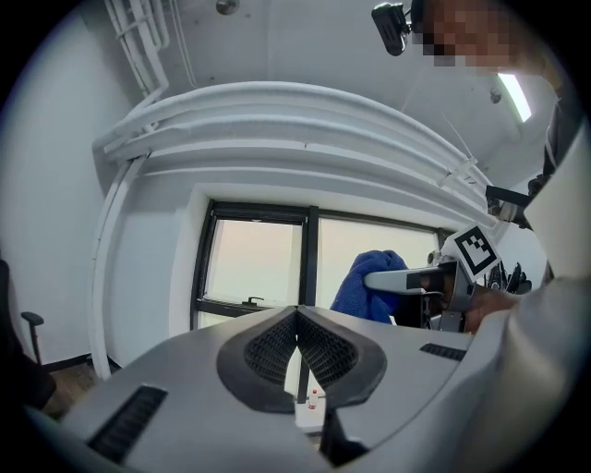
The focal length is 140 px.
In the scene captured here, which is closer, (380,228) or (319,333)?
(319,333)

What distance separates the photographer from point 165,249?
0.742 metres

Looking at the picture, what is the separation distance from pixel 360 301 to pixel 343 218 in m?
1.186

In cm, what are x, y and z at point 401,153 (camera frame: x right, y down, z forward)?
(73.5, -58.1, 74.9)

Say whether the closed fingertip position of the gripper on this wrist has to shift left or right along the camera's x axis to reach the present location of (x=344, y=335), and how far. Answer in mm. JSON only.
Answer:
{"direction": "right", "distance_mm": 18}

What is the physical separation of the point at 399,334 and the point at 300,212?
1.181 meters

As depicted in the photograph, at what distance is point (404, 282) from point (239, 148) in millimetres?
1136

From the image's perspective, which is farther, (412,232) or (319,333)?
(412,232)

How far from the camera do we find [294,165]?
3.218 ft

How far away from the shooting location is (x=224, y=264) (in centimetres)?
110.7

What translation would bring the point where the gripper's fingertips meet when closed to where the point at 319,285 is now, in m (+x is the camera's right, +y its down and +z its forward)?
(0.185, 0.354, 1.001)

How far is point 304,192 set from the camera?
98.6 cm

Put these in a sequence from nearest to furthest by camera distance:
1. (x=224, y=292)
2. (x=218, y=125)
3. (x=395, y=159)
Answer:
(x=218, y=125), (x=395, y=159), (x=224, y=292)

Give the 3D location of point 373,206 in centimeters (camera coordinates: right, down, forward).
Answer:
(66.2, -26.0, 108.4)

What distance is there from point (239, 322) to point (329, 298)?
1162 mm

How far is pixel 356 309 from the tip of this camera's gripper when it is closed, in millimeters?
99

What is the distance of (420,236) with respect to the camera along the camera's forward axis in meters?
1.381

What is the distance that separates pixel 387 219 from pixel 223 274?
5.451 feet

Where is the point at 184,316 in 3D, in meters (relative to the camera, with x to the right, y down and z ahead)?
(-0.827, 0.591, 0.786)

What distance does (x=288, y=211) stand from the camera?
3.948 feet

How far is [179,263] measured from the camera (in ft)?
2.576

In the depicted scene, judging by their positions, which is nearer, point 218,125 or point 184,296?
point 218,125

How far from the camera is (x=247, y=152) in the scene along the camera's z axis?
0.909 metres

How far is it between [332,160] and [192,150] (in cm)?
107.9

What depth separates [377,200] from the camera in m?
0.989

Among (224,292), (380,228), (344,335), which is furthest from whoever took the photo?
(380,228)

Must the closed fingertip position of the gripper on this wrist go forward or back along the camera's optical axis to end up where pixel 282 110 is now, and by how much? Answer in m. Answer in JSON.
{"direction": "forward", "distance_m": 0.504}
